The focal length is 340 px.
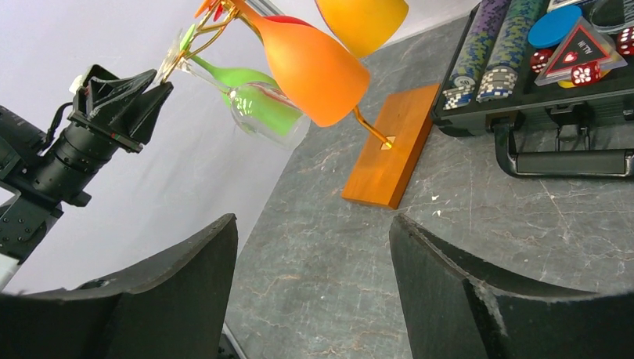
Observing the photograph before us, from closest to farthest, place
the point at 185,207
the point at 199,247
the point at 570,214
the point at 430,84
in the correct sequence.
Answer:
the point at 199,247 < the point at 570,214 < the point at 430,84 < the point at 185,207

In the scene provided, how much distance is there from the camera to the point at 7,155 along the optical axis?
36.7cm

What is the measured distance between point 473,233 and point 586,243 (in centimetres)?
10.5

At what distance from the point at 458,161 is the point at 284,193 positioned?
45.0 cm

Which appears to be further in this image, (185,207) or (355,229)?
(185,207)

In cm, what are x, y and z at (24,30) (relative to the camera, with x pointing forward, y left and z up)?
(66.7, 57.9, 29.4)

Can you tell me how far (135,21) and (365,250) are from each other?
0.71 meters

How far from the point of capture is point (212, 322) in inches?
4.37

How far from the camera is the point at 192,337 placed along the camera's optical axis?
0.307 feet

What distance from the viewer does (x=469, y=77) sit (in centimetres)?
42.4

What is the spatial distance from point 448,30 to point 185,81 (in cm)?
59.9

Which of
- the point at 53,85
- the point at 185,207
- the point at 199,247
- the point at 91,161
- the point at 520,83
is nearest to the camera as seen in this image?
the point at 199,247

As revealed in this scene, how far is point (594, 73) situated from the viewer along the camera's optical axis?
0.988 feet

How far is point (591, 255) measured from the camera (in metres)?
0.28

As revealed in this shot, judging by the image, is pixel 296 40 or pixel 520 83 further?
pixel 520 83

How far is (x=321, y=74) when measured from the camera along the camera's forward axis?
0.33 m

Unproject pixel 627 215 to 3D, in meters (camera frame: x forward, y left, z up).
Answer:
(0.279, -0.258, -0.030)

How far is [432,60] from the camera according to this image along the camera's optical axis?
0.61 meters

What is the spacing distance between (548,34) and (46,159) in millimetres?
575

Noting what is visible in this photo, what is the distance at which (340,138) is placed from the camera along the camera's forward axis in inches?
28.63

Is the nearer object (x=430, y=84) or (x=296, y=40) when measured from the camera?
(x=296, y=40)

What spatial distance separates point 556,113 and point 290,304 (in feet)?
1.52

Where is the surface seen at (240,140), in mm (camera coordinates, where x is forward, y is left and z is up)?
(900, 203, 103)
